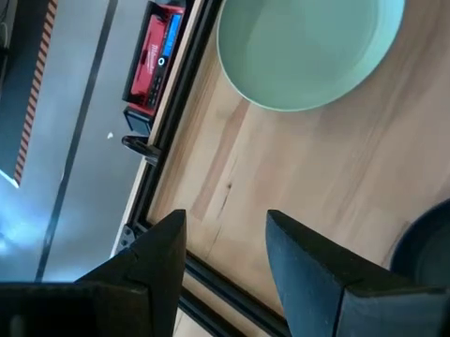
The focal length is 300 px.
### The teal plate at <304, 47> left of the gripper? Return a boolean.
false

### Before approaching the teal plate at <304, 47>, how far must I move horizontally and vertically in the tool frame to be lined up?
10.9 cm to the right / 7.1 cm up

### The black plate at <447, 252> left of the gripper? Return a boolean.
false

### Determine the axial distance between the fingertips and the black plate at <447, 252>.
approx. 14.2 cm

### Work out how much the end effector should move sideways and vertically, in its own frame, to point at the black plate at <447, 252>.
21.8 cm to the right / 11.2 cm down

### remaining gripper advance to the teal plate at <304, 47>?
approx. 29.0 cm

